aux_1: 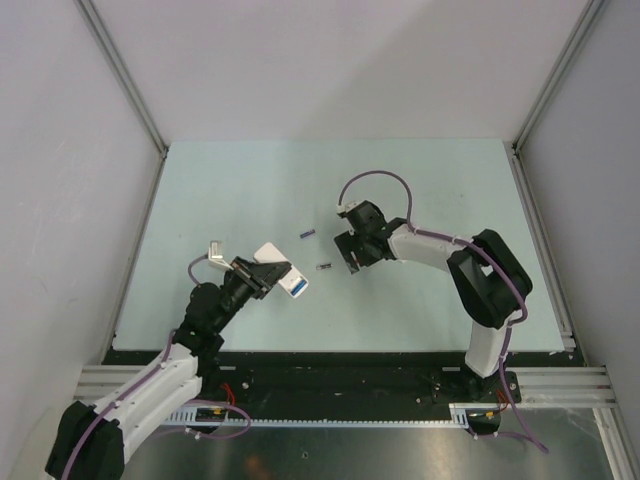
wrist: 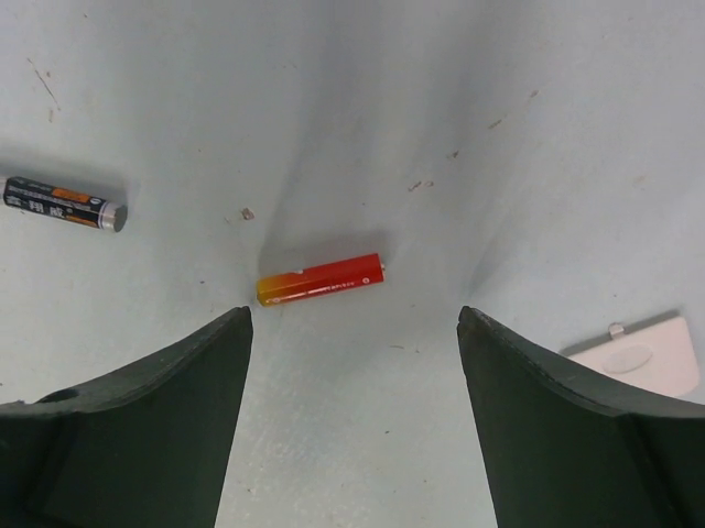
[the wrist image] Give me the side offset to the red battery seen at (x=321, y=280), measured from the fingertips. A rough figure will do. left by 1 cm
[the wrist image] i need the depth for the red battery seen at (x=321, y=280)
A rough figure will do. about 14 cm
